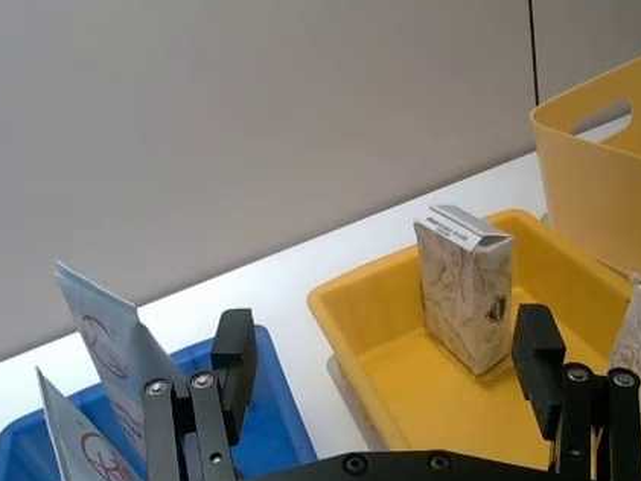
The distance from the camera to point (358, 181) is 24.6 inches.
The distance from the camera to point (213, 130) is 21.3 inches.
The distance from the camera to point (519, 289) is 18.2 inches.
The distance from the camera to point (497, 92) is 25.0 inches.
